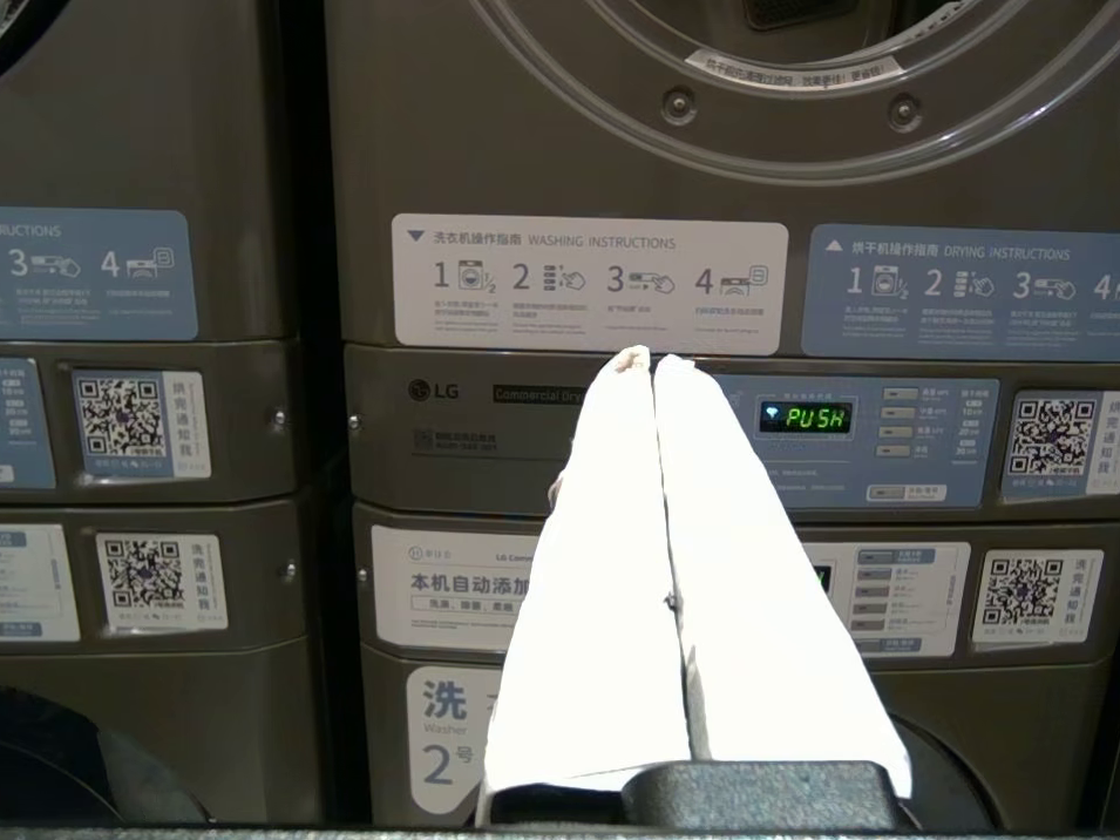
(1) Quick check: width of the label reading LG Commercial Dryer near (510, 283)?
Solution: 3.7 inches, roughly.
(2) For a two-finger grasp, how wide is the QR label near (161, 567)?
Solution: The QR label near (161, 567): about 3.8 inches.
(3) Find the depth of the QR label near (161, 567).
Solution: Looks like 24.7 inches.
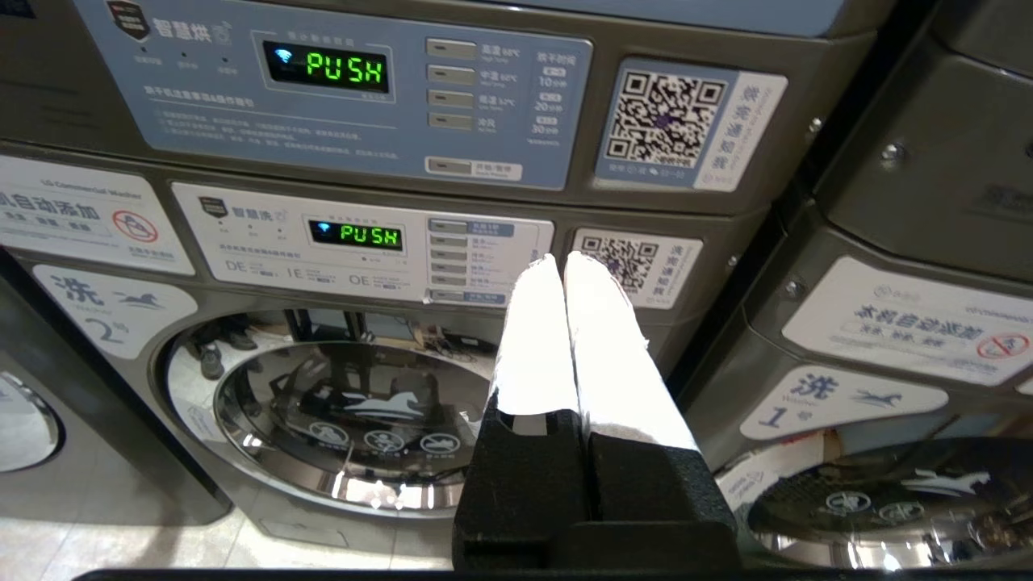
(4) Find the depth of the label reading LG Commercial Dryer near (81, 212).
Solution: Looks like 16.1 inches.
